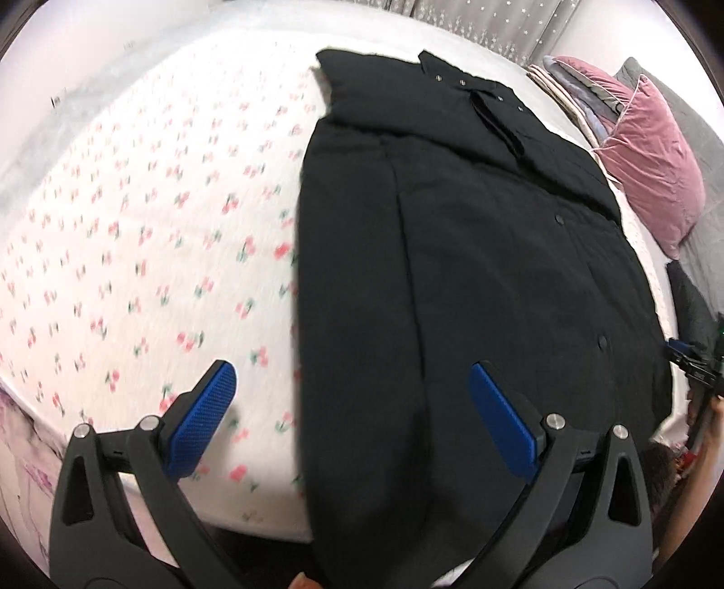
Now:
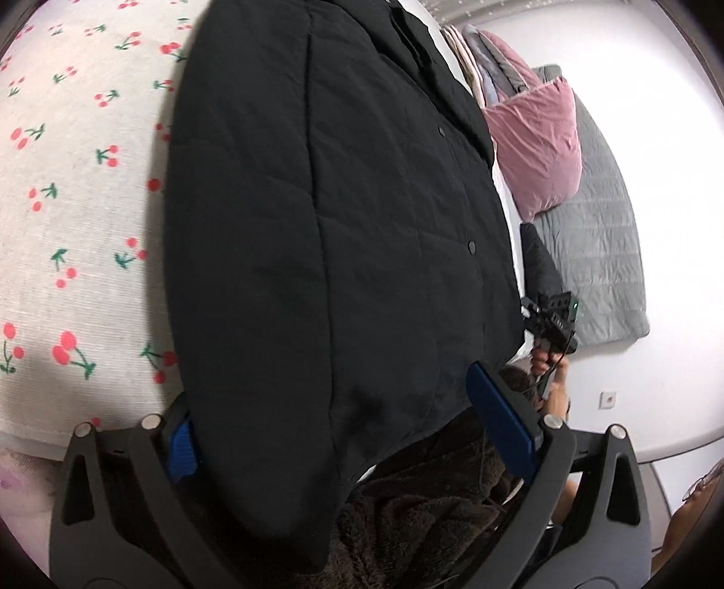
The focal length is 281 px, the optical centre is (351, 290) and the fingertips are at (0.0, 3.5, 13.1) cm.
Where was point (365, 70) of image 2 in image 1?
[460, 209]
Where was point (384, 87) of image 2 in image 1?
[483, 218]
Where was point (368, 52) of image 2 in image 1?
[458, 184]
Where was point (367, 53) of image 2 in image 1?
[457, 185]
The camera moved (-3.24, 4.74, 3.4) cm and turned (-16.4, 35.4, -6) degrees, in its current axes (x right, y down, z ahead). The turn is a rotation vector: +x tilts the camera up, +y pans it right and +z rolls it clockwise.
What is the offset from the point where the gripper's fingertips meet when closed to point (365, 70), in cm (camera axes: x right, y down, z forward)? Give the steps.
Same point in image 1: (460, 209)
Lens distortion: too large to triangulate
Estimated depth ≈ 17.0 cm
Right of the camera ≈ 1.2 cm
Down from the camera ≈ -17.3 cm
From the fingertips = (right, down, depth) − fingertips = (1.2, -17.3, 17.0) − (0.0, 3.5, 13.1) = (1.2, -20.8, 3.9) cm
Would the fingertips close on that exact spot? no
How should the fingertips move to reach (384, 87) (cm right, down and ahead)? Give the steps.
Same point in image 1: (483, 218)
Lens distortion: too large to triangulate
Estimated depth ≈ 18.7 cm
Right of the camera ≈ 2.8 cm
Down from the camera ≈ -16.8 cm
From the fingertips = (right, down, depth) − fingertips = (2.8, -16.8, 18.7) − (0.0, 3.5, 13.1) = (2.8, -20.3, 5.6) cm
Would the fingertips close on that exact spot? no
